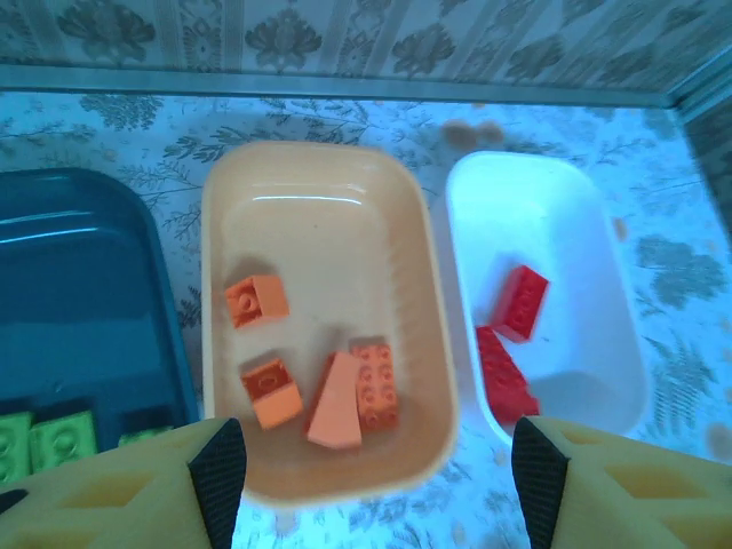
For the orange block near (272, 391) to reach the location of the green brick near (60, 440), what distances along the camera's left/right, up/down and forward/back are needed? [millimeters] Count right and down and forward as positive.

-127, +24, -27

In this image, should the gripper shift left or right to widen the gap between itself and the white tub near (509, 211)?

left

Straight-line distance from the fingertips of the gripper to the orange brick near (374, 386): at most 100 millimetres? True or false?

false

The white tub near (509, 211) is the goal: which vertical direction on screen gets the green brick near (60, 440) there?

up

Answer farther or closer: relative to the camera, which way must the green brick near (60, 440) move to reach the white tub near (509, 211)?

farther

